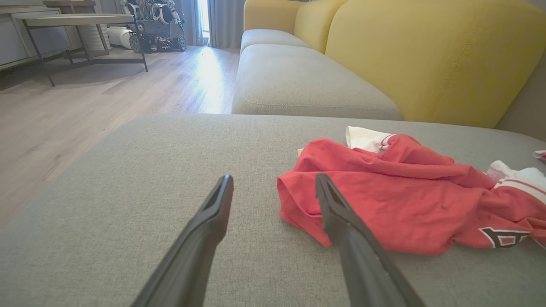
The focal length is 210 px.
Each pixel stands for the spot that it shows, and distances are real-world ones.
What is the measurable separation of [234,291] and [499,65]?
858mm

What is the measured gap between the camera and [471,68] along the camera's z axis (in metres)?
0.554

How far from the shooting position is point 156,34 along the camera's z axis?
8.889 feet

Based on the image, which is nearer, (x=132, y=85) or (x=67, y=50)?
(x=132, y=85)

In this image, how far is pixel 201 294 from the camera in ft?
0.215

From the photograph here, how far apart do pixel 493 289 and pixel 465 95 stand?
0.639 m

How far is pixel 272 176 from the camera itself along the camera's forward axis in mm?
282

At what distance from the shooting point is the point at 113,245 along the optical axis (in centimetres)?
19.7

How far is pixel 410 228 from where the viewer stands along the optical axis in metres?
0.198

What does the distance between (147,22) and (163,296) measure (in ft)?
11.803

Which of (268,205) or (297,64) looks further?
(297,64)

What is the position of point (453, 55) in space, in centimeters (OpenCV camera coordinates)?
(50.9, -30.4, 56.2)

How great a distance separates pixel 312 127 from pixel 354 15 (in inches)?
42.15

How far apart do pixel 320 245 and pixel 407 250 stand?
7.8 cm

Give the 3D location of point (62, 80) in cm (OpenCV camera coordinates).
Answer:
(-172.3, -67.2, 161.4)

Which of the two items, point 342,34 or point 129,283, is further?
point 342,34

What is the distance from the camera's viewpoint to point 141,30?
263.0 cm

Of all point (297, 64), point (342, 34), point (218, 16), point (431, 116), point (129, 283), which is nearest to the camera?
point (129, 283)

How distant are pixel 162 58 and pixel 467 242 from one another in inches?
118.64

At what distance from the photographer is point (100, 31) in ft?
7.698

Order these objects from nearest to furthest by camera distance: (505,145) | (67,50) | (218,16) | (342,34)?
(505,145)
(342,34)
(67,50)
(218,16)

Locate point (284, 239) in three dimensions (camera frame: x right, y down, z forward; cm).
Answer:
(1.2, 7.8, 21.2)

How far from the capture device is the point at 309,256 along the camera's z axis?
0.660 feet
